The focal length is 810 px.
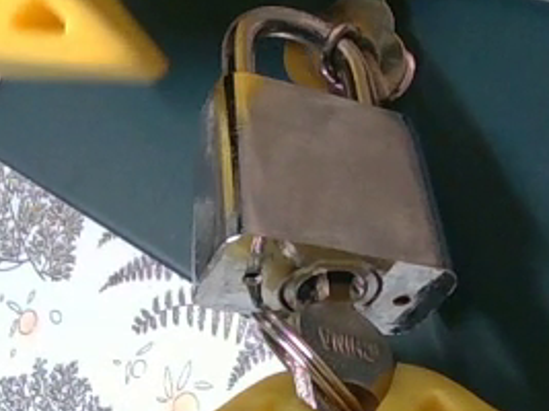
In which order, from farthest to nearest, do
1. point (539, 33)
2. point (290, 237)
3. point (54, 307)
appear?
1. point (54, 307)
2. point (539, 33)
3. point (290, 237)

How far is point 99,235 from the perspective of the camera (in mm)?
313

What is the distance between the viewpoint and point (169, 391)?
276 millimetres

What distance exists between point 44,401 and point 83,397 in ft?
0.058

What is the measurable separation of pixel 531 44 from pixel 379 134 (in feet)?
0.090

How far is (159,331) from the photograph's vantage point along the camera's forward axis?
285 mm

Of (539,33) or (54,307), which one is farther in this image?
(54,307)

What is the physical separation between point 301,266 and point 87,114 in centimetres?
7.7

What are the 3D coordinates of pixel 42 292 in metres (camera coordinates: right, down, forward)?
(-0.087, 0.032, 0.317)

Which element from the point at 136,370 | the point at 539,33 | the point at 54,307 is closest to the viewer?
the point at 539,33

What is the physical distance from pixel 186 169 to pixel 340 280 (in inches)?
2.02

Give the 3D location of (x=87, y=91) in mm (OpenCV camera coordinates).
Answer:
(-35, -22, 154)

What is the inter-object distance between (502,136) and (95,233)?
228 mm

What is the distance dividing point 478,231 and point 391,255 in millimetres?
22

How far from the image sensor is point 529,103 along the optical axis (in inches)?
4.29

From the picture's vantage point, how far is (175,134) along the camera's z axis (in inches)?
5.49

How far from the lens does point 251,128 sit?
0.096m

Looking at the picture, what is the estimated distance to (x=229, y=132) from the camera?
95 millimetres

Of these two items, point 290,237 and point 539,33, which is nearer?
point 290,237

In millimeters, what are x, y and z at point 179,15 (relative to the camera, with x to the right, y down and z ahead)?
(-17, -35, 148)

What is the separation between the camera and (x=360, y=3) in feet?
0.407

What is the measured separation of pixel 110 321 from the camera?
0.975 ft
